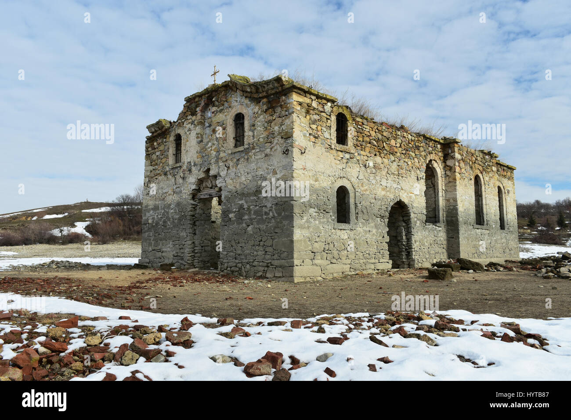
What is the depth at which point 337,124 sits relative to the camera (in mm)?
12531

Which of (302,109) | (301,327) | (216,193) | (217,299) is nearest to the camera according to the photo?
(301,327)

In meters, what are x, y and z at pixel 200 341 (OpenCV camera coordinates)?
(-0.89, 1.39, 3.91)

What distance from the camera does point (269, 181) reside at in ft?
37.3

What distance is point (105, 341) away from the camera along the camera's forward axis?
12.5 ft

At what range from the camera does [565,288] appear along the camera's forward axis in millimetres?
8508

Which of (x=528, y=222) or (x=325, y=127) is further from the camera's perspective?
(x=528, y=222)

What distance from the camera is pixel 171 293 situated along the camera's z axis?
28.5 ft

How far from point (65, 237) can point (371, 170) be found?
33.1 m

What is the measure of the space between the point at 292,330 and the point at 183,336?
4.09ft

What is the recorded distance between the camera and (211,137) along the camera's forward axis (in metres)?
13.7

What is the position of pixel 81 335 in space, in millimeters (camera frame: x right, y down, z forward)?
(-2251, 1386, 4094)

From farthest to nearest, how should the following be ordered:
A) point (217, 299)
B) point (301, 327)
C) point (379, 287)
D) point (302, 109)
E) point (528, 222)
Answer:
point (528, 222), point (302, 109), point (379, 287), point (217, 299), point (301, 327)

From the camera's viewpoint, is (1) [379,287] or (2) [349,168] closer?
(1) [379,287]

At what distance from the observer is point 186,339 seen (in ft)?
12.8

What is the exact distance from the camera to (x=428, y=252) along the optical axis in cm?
1542

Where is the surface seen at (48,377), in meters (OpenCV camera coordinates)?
(-1.96, 1.39, 3.06)

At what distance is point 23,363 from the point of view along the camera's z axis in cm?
316

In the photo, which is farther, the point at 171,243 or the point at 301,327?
the point at 171,243

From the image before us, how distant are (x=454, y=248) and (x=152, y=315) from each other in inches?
572

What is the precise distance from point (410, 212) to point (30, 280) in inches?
505

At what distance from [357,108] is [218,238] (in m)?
7.46

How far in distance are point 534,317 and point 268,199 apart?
294 inches
